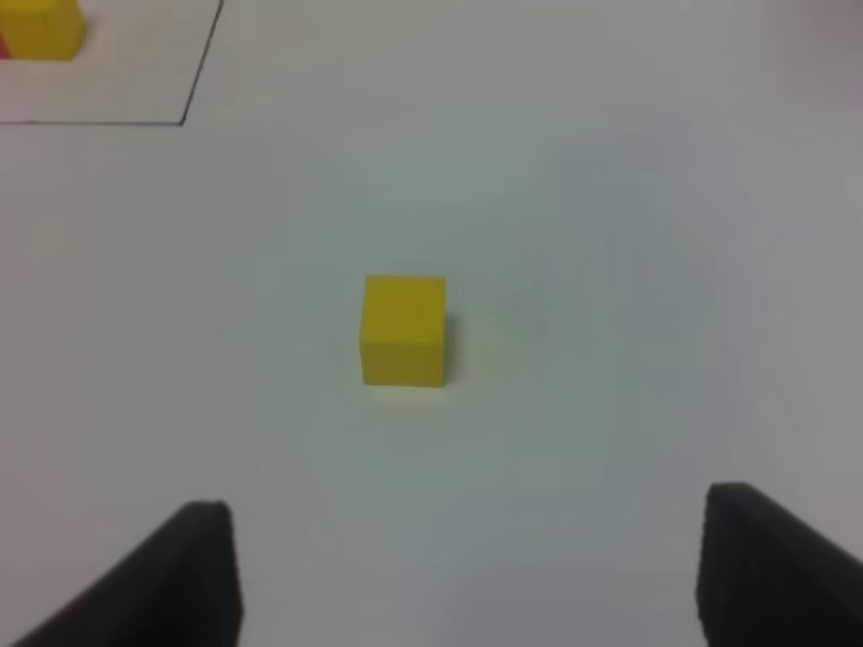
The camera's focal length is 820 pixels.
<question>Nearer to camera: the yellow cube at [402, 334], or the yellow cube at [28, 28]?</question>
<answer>yellow cube at [402, 334]</answer>
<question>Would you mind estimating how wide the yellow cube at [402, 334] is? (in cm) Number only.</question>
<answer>3.8</answer>
